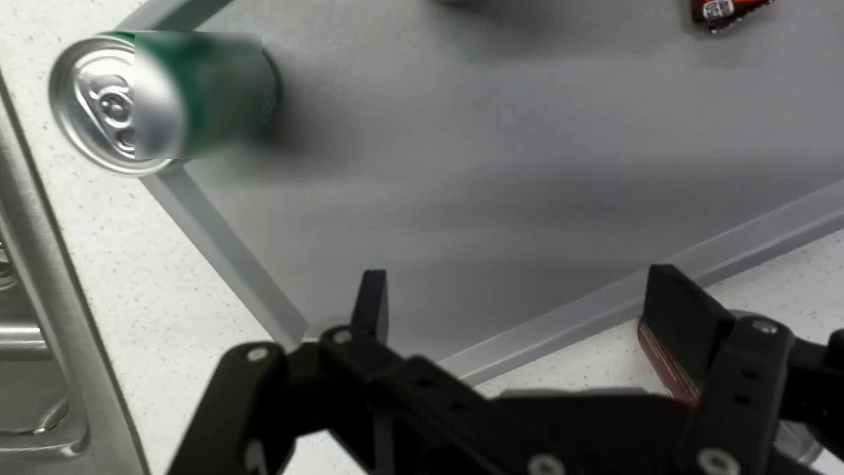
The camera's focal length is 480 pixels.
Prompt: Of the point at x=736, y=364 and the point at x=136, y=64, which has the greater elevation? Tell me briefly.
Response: Of the point at x=736, y=364 and the point at x=136, y=64, the point at x=736, y=364 is higher.

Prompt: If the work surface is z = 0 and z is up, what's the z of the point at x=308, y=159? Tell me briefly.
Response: Measured up from the work surface, the point at x=308, y=159 is at 0 mm.

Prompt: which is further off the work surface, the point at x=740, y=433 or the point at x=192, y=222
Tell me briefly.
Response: Of the point at x=740, y=433 and the point at x=192, y=222, the point at x=740, y=433 is higher.

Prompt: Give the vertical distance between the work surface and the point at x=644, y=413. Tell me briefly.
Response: Measured up from the work surface, the point at x=644, y=413 is at 218 mm.

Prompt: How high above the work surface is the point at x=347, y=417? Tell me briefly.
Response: Measured up from the work surface, the point at x=347, y=417 is at 204 mm.

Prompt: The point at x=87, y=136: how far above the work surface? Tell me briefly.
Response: Relative to the work surface, the height of the point at x=87, y=136 is 106 mm.

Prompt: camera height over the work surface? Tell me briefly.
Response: The lens's height over the work surface is 289 mm.

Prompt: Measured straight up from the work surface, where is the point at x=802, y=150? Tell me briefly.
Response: Relative to the work surface, the height of the point at x=802, y=150 is 0 mm.

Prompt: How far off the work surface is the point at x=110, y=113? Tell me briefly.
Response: Relative to the work surface, the height of the point at x=110, y=113 is 107 mm.

